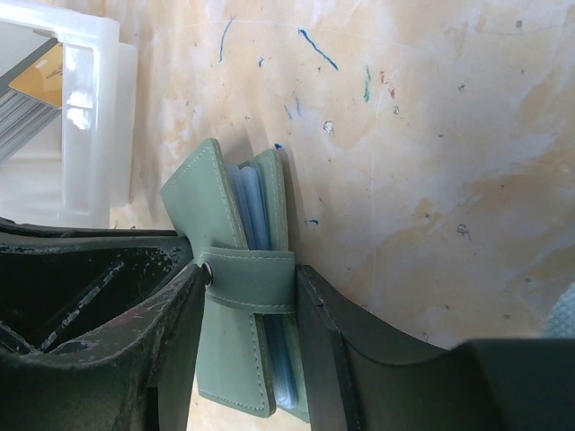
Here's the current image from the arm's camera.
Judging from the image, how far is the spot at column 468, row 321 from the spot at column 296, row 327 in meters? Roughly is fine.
0.06 metres
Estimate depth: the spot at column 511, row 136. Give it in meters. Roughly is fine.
0.10 metres
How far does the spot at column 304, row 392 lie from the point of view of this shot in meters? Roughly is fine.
0.14 metres
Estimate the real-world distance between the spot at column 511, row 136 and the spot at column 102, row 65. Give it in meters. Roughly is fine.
0.19 metres
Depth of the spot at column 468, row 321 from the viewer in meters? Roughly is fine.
0.11 metres
